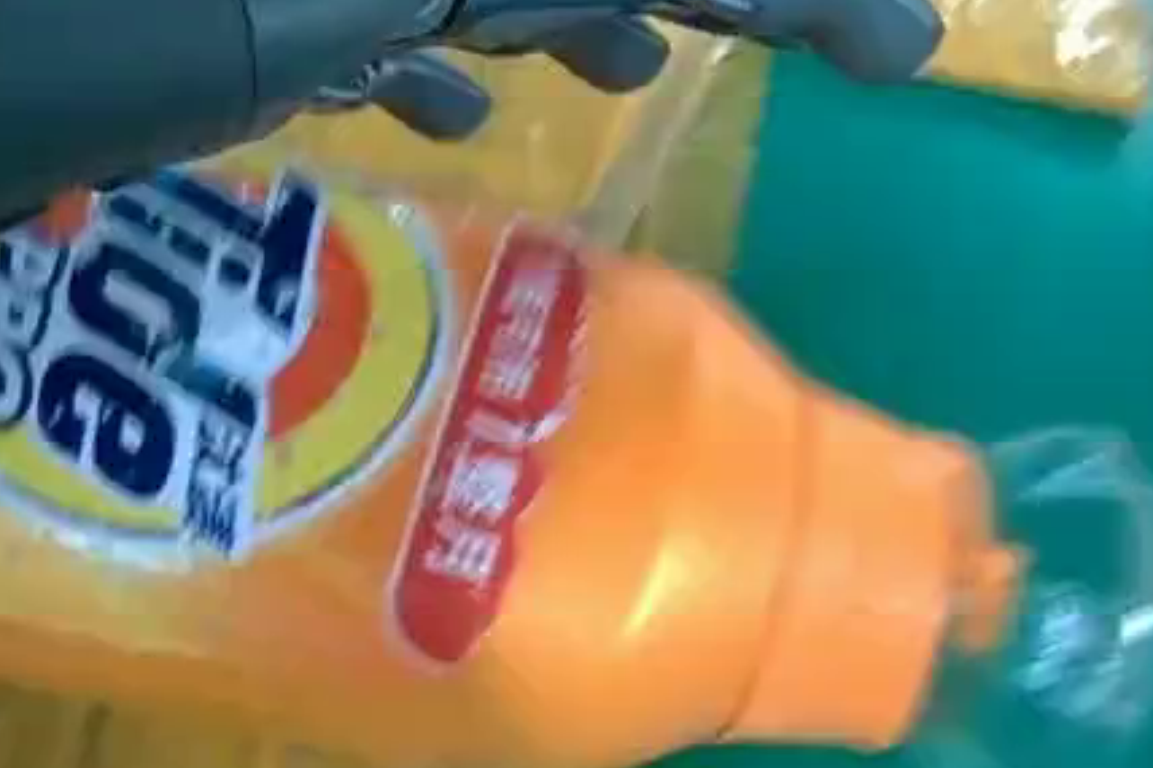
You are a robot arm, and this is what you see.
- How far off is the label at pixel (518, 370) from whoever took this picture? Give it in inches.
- around 6.2in
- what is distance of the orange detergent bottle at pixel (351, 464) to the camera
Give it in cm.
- around 15.2cm
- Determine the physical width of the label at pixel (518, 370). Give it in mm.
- around 14mm
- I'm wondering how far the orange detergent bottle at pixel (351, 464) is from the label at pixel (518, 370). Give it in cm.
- around 2.5cm
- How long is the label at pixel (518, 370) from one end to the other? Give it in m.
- around 0.063m
